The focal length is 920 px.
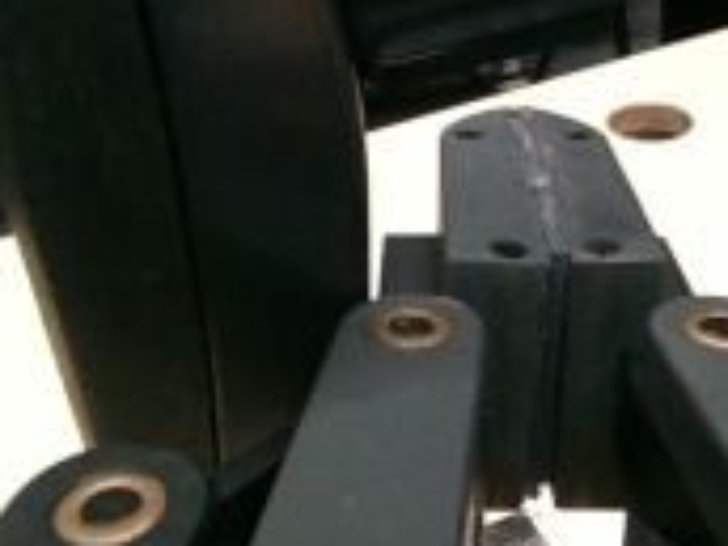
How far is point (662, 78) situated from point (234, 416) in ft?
1.748

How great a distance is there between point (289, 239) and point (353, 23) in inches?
48.45

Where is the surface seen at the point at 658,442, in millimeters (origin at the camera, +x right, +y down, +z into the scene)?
(24, 14, 74)

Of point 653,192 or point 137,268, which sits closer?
point 137,268

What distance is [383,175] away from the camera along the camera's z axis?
51.0cm

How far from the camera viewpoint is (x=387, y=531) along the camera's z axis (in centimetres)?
5.6

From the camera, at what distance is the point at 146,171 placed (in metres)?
0.082

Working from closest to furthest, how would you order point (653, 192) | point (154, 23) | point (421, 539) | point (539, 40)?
1. point (421, 539)
2. point (154, 23)
3. point (653, 192)
4. point (539, 40)

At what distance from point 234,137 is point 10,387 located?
14.08 inches

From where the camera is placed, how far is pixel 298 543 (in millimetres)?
56

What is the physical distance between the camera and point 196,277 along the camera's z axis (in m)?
0.085

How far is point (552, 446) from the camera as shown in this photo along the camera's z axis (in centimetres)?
8.8

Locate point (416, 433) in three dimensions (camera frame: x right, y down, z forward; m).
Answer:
(0.004, 0.011, 0.065)

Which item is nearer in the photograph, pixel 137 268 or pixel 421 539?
pixel 421 539

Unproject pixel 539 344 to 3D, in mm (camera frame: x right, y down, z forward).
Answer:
(16, 7, 84)

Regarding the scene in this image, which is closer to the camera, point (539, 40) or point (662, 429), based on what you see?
point (662, 429)

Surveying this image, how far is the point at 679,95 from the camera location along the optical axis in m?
0.544

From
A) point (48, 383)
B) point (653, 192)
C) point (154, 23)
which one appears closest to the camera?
point (154, 23)

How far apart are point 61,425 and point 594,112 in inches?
13.40

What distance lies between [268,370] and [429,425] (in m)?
0.028

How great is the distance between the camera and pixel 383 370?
0.072 m

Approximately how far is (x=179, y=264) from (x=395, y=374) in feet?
0.080

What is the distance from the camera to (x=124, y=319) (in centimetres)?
8.9
